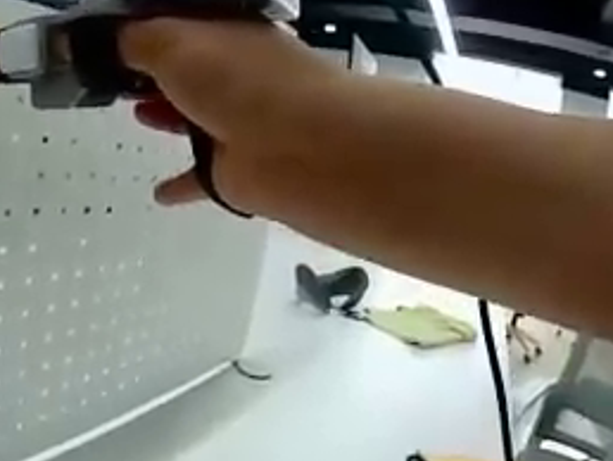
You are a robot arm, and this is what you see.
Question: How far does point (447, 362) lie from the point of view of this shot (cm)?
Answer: About 90.3 cm.

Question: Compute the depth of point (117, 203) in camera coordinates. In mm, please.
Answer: About 390 mm.

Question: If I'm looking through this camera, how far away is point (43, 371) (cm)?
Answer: About 35.0 cm.

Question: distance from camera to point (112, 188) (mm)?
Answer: About 378 mm.

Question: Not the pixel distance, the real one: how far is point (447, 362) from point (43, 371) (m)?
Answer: About 0.744 m.

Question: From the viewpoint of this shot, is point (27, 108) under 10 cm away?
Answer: No.

